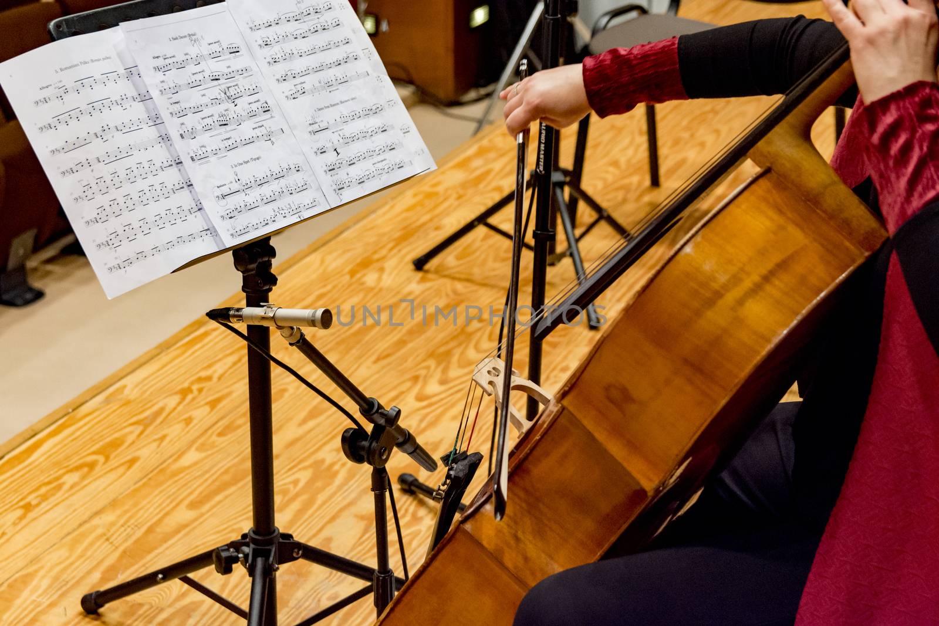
1. Can you tell how far the microphone at [273, 316] is from the camera (centimeters)? A rough figure will do. Tell me briefly.
The depth of the microphone at [273, 316] is 179 centimeters.
2. Tell me the distance from the viewpoint to the black cable at [292, 372]. (Unit: centimeters) A rough figure will do. Use a full sentence.
Relative to the camera, the black cable at [292, 372] sits at a depth of 187 centimeters.
3. What is the distance between the camera and the microphone stand at [370, 452] (centimeters)? A rough figure will do. Use a full sentence.
The distance between the lens and the microphone stand at [370, 452] is 194 centimeters.
4. Estimate the distance that separates the black cable at [292, 372] and the red velvet sleeve at [633, 77]. (Unit: centimeters) A rough figure will do. Use a full sentence.
distance from the black cable at [292, 372] to the red velvet sleeve at [633, 77] is roughly 62 centimeters
5. Depth order question: does the red velvet sleeve at [633, 77] come after the surface at [889, 6] going away from the camera? Return a boolean.
True
6. Report the depth value at the surface at [792, 495]. (Unit: centimeters) A rough figure will do. Use a full sentence.
The surface at [792, 495] has a depth from the camera of 175 centimeters.
7. Distance, the microphone at [273, 316] to the microphone stand at [370, 452] (centimeters)? A rough figure will do. Reply in plain English.
Straight-line distance, the microphone at [273, 316] to the microphone stand at [370, 452]: 27 centimeters.
